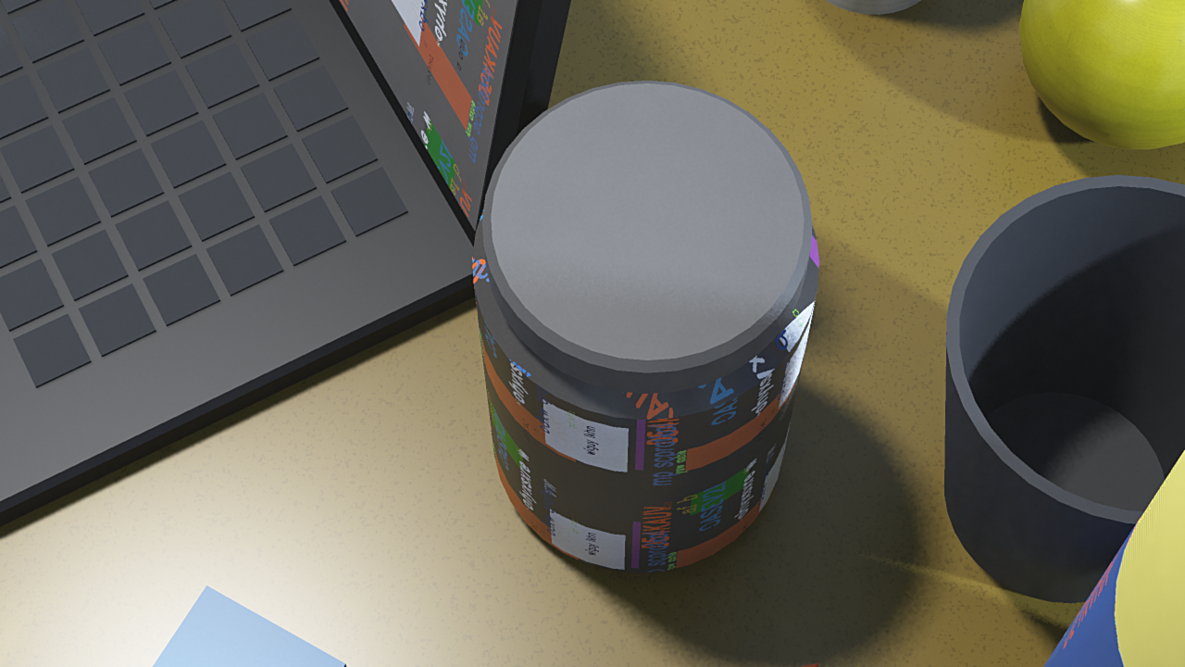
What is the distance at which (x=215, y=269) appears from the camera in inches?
23.46

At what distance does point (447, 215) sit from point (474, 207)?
0.020 meters

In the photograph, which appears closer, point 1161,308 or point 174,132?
point 1161,308

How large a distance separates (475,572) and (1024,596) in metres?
0.144

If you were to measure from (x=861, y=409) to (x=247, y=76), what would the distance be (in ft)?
0.649

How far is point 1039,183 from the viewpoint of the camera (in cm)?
62.0

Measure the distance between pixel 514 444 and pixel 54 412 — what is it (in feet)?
0.443

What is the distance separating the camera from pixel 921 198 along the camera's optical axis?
24.33 inches

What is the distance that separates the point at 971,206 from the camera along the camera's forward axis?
61.7 centimetres

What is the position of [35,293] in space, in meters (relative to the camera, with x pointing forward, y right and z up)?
(0.592, -0.152, 0.011)

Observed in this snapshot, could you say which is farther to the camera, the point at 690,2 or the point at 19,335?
the point at 690,2

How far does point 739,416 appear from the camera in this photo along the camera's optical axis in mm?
486

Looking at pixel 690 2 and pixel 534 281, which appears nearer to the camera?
pixel 534 281

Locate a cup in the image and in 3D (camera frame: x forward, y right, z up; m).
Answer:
(1066, 380), at (0.583, 0.127, -0.013)

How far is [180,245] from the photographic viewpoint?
598 mm

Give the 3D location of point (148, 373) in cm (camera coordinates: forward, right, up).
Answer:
(58.3, -11.9, -1.1)

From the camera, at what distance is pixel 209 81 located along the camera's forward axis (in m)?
0.620

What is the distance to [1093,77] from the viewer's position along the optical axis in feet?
1.903
